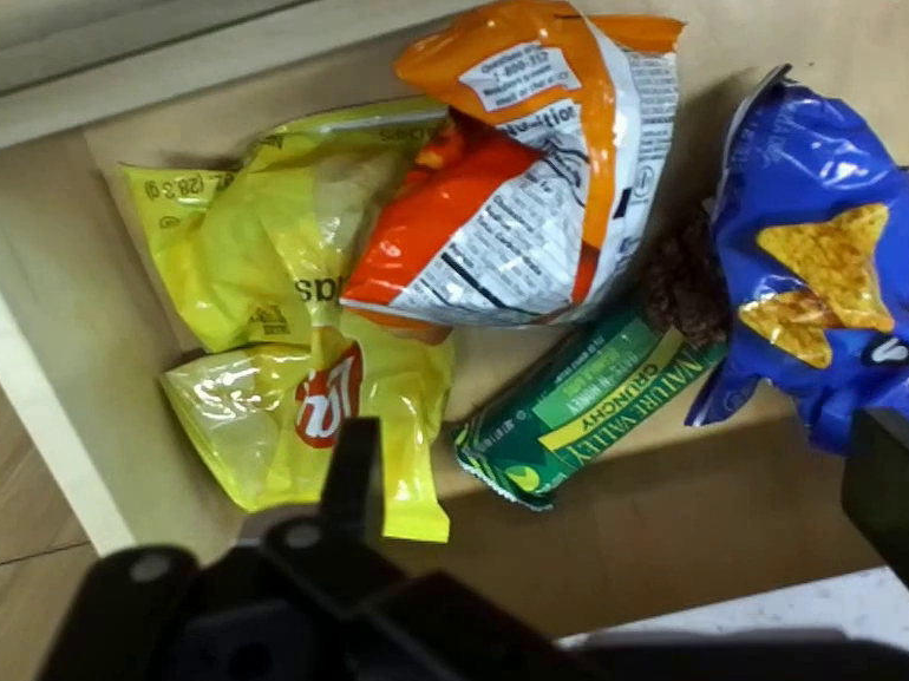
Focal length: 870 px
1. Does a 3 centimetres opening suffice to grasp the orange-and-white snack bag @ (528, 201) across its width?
nope
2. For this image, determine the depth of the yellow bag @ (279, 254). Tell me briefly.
Close to 26.8 centimetres.
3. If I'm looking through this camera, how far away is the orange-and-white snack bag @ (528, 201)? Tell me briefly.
Depth: 23.1 centimetres.
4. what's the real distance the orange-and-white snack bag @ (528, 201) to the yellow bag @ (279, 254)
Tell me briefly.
The distance is about 8.3 centimetres.
